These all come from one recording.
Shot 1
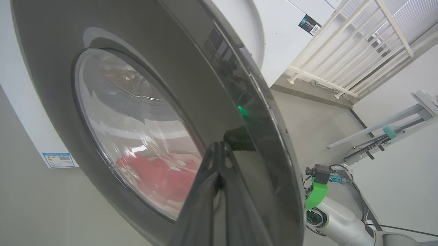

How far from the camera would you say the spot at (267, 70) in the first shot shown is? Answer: 42.3 centimetres
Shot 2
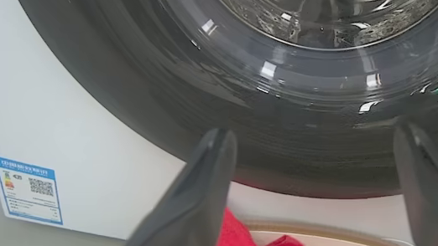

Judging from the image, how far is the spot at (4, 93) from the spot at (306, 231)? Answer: 35.8 centimetres
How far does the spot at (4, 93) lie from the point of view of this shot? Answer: 46.1 centimetres
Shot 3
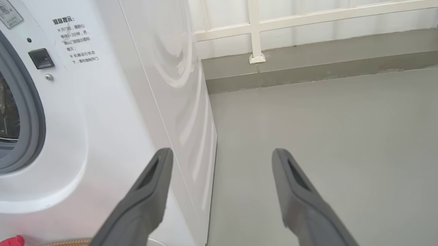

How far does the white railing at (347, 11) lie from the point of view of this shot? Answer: 103.3 centimetres
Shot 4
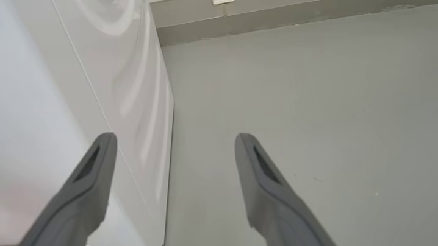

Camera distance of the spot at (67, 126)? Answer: 24.4 centimetres
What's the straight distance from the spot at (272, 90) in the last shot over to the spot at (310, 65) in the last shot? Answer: 14.2 centimetres
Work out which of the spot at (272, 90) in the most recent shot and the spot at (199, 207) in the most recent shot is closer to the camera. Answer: the spot at (199, 207) in the most recent shot
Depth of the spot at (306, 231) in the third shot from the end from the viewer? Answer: 49.3 centimetres
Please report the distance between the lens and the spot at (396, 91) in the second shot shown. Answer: 34.7 centimetres
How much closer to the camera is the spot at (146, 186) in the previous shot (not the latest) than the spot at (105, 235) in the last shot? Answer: 29.0 centimetres
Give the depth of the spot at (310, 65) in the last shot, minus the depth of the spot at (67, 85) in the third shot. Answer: 54.3 centimetres
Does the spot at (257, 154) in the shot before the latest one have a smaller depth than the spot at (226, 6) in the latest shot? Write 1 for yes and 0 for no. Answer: 1
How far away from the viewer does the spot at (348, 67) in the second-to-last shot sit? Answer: 103.1 centimetres
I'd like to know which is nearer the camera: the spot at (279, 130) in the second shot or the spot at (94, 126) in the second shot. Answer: the spot at (279, 130) in the second shot
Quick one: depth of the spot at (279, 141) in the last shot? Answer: 66.5 centimetres
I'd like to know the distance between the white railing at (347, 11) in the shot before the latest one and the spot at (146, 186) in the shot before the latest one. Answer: 121.1 centimetres
